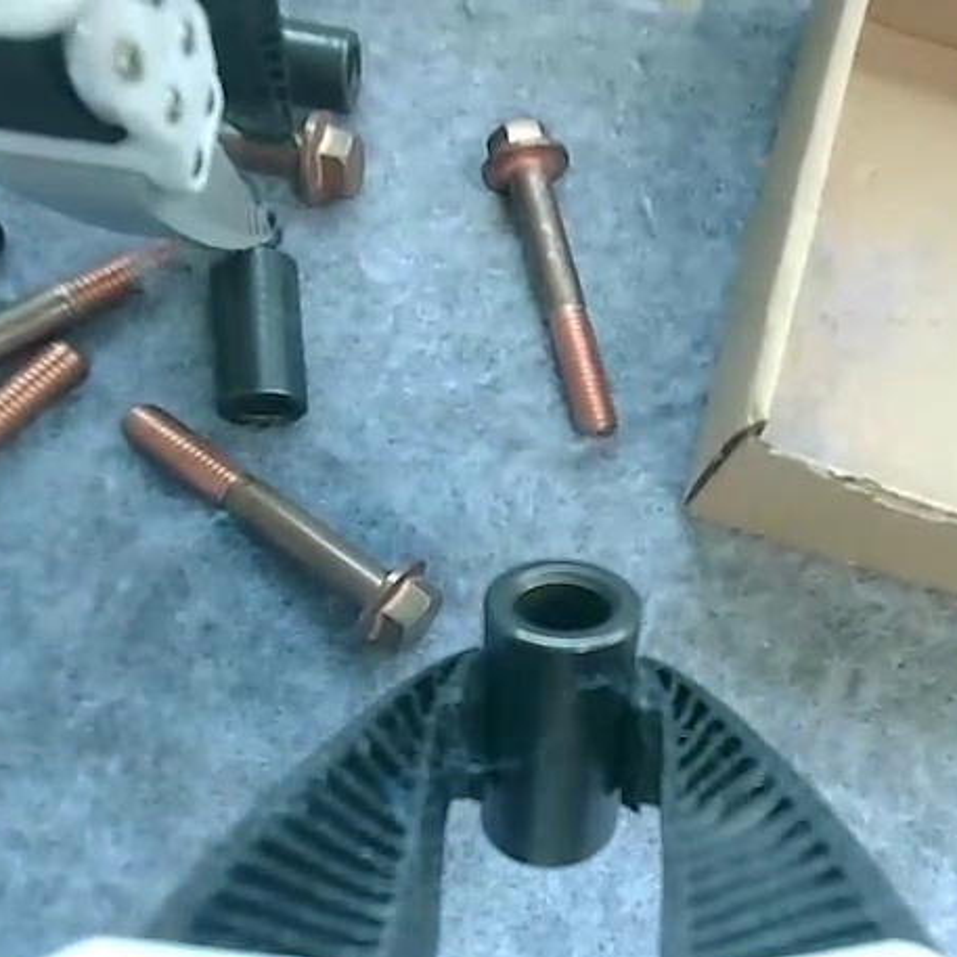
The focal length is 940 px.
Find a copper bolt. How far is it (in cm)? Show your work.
Position in the image: (522, 168)
Opposite edges: (517, 119), (574, 426)
Apparent size = √((574 − 517)² + (426 − 119)²) = 312 px
True size ≈ 7.1 cm
Depth = focal length × true size / apparent size = 940 × 7.1 / 312 = 21.4 cm
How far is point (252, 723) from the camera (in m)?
0.184
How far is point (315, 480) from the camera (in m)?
0.200
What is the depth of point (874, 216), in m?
0.239
